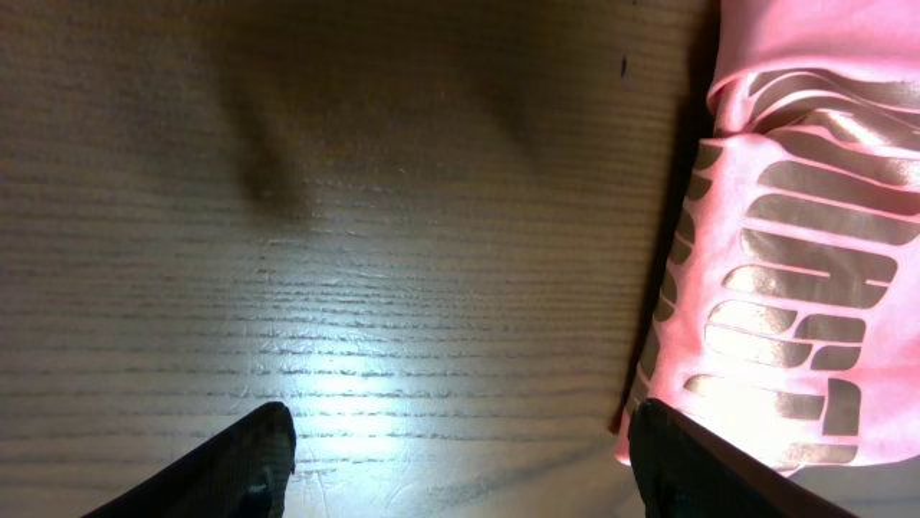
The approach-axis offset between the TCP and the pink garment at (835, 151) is 10 centimetres.
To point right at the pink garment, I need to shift 14 centimetres right and 3 centimetres up.
